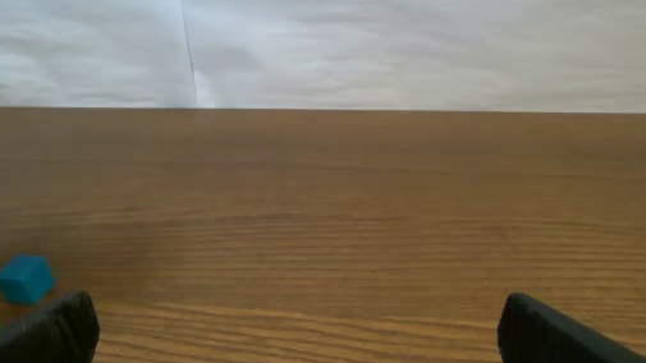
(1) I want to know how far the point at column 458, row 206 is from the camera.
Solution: About 42.6 cm.
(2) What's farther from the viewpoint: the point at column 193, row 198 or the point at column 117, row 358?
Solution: The point at column 193, row 198 sits farther back.
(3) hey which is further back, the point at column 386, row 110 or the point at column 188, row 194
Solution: The point at column 386, row 110 is the more distant one.
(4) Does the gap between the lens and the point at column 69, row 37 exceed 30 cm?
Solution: yes
